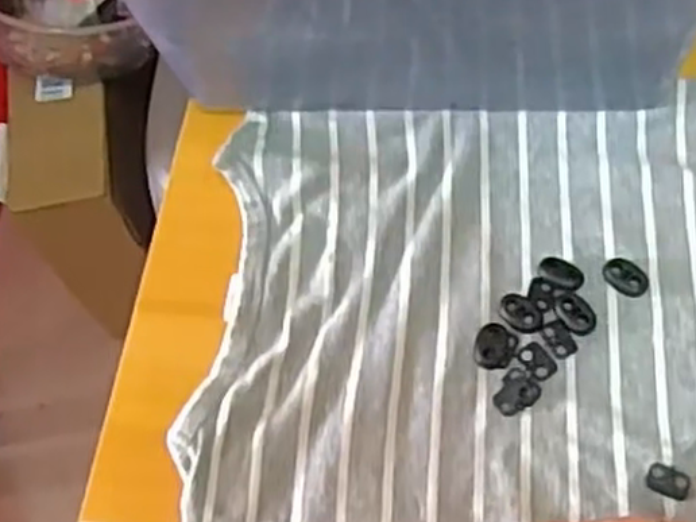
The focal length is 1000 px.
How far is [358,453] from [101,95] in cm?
51.4

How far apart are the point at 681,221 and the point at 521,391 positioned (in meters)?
0.118

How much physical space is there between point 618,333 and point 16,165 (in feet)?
1.891

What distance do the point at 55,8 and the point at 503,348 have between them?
586 millimetres

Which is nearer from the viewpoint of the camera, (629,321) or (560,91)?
(629,321)

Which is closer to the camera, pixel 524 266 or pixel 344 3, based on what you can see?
pixel 524 266

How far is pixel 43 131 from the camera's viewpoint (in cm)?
85.6

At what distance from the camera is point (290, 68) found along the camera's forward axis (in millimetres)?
527

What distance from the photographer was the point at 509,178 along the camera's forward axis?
1.643ft

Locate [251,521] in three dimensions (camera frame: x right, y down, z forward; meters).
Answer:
(-0.042, 0.112, 0.433)

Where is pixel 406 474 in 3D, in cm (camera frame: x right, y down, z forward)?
(2.6, 9.4, 43.8)

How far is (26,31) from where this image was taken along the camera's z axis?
852mm

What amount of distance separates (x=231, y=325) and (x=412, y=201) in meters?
0.108

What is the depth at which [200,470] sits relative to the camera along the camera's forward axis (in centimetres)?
44.4

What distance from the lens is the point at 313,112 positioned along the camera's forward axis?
526mm

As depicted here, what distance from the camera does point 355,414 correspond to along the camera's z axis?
451mm

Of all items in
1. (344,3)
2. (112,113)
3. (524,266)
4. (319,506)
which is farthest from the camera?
(112,113)

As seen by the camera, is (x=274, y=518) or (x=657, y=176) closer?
(x=274, y=518)

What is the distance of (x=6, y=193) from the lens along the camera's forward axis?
0.836 m

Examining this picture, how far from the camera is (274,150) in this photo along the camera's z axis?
1.684 ft

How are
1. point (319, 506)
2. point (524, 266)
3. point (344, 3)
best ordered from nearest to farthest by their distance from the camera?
1. point (319, 506)
2. point (524, 266)
3. point (344, 3)

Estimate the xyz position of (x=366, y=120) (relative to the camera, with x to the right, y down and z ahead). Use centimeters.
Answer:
(1.0, -7.3, 52.2)

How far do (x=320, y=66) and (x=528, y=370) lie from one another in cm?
19.4
